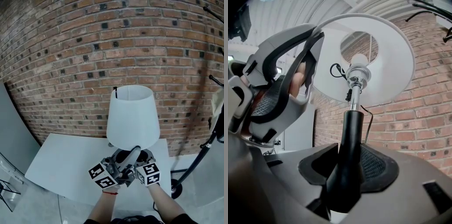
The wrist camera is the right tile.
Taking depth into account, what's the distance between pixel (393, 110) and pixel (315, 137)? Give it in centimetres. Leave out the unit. 130.2
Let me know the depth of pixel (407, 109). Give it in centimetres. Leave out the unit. 25.7
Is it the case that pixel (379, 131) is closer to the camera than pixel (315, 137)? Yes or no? yes
